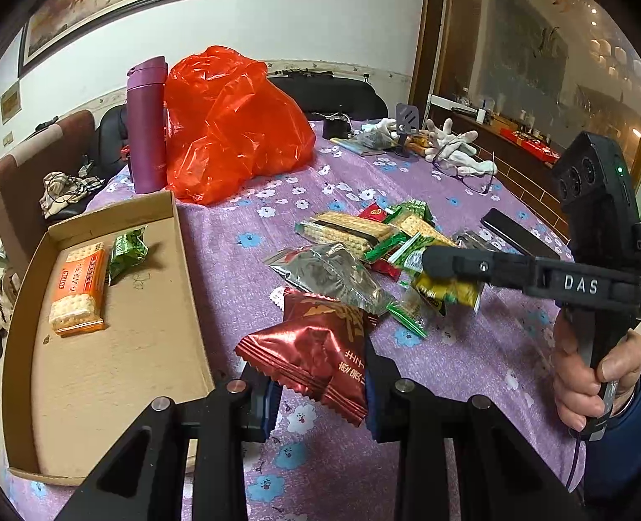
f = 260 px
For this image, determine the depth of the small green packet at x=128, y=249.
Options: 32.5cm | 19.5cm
19.5cm
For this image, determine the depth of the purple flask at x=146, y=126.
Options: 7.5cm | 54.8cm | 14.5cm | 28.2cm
28.2cm
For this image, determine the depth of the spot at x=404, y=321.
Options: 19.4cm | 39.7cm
19.4cm
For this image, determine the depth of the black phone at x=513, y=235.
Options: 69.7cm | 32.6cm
32.6cm
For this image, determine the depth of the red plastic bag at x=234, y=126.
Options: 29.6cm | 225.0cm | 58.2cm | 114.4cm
29.6cm
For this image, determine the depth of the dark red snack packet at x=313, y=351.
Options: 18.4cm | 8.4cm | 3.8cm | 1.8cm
8.4cm
